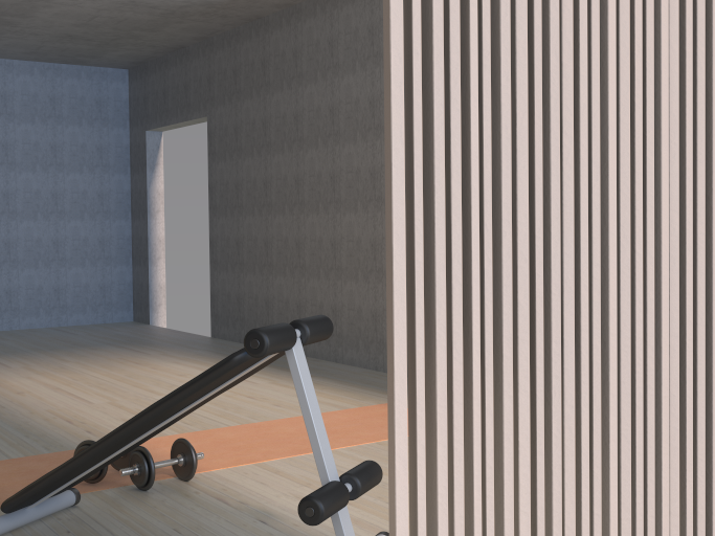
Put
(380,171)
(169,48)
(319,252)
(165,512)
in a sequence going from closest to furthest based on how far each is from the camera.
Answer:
1. (165,512)
2. (380,171)
3. (319,252)
4. (169,48)

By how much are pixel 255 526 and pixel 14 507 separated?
0.80m

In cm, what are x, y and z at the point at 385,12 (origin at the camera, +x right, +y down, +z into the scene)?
(3, -32, 114)

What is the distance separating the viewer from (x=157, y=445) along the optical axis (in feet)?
14.3

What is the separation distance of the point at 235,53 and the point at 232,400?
3718 mm

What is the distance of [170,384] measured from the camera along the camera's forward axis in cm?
606

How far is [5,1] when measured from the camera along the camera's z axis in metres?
6.94

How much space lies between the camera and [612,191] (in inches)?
52.8

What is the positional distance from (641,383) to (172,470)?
288 cm

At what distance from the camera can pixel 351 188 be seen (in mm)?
6729

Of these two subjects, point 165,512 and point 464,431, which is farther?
point 165,512

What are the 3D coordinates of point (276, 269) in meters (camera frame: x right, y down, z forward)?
(-0.66, 0.01, 7.62)

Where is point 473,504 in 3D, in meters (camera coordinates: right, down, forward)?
(0.15, 0.30, 1.21)

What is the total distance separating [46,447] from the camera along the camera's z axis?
14.3 feet

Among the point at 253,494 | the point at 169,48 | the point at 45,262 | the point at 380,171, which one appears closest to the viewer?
the point at 253,494

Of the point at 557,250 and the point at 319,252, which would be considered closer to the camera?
the point at 557,250

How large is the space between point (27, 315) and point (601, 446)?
8.95 m

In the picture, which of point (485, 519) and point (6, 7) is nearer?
point (485, 519)

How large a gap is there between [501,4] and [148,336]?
25.9 ft

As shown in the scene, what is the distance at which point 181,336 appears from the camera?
8.72m

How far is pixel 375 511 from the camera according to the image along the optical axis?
336 cm

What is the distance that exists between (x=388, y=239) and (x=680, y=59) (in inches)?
24.5

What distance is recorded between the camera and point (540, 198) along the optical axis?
4.12 feet
